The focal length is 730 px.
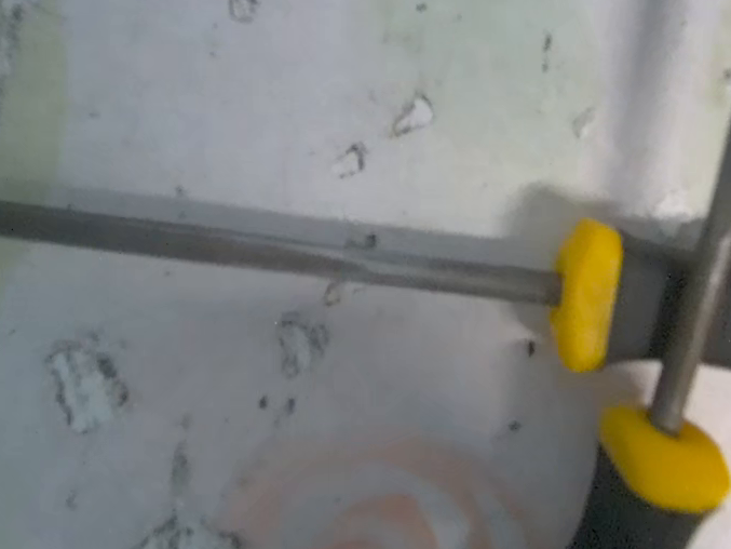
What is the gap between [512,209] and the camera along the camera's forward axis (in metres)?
0.09

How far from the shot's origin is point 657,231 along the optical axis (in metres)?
0.09

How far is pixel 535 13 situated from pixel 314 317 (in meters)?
0.04

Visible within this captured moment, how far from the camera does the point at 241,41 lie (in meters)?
0.09

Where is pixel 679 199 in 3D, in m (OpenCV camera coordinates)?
(0.040, -0.009, 0.087)

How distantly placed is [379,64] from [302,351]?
35 mm

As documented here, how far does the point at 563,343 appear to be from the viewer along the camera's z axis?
0.09 metres

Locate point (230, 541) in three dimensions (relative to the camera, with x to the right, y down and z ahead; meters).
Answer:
(-0.017, 0.032, 0.101)

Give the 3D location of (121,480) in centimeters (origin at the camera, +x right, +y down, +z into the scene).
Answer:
(-3.1, 2.4, 10.0)

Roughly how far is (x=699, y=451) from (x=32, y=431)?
83 millimetres

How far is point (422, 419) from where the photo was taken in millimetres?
96

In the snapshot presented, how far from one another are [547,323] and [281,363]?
0.112 ft

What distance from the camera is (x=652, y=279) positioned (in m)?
0.08

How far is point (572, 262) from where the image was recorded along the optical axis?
0.278 feet

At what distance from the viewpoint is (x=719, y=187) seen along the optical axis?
0.08 m

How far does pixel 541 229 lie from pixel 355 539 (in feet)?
0.15

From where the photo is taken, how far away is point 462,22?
8.4 centimetres
